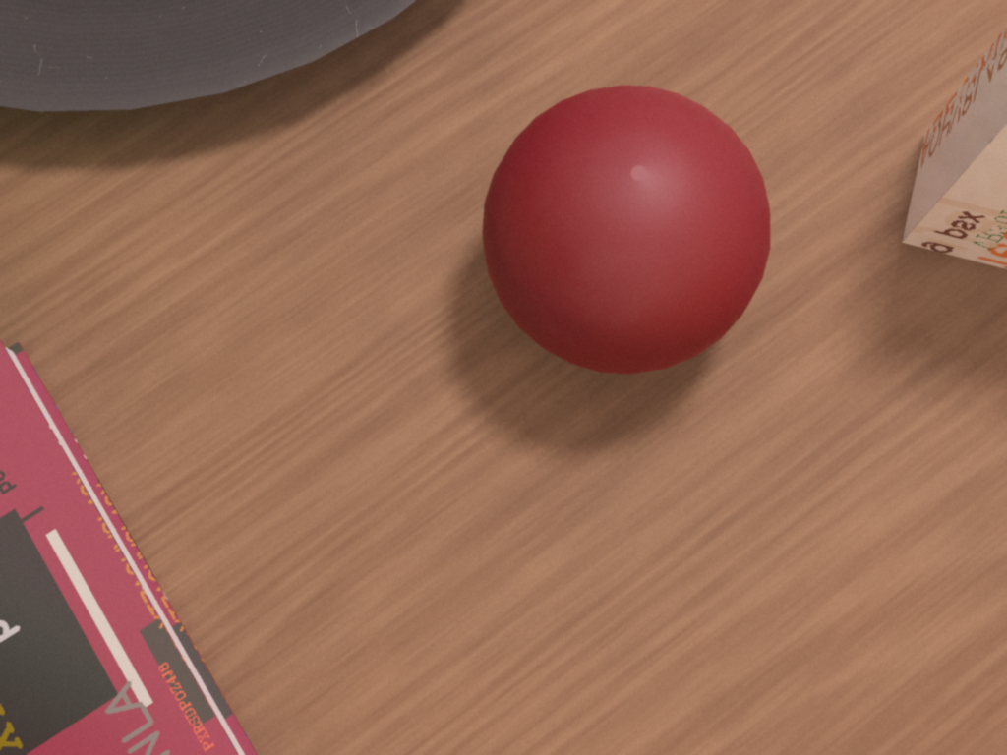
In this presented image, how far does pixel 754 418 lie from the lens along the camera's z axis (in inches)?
10.28

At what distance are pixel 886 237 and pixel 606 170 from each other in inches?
3.45

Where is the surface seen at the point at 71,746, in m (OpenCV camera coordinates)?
(-0.082, 0.070, 0.231)

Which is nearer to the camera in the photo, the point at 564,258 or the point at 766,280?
the point at 564,258

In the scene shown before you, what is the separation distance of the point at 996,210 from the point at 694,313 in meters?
0.071

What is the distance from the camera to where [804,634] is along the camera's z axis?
250mm

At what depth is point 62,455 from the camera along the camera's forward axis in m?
0.244

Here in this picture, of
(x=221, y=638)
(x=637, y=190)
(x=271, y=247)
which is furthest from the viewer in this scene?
(x=271, y=247)

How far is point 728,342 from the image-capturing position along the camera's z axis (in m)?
0.265

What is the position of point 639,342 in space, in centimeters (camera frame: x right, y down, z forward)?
(2.5, -0.6, 22.4)

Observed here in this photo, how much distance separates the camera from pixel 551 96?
0.918 ft

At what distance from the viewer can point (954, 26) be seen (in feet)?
0.929

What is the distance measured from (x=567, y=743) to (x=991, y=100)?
149mm

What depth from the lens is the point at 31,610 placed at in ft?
0.777

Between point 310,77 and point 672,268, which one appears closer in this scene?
point 672,268

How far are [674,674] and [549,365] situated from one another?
70mm

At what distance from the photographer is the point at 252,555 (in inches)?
10.03
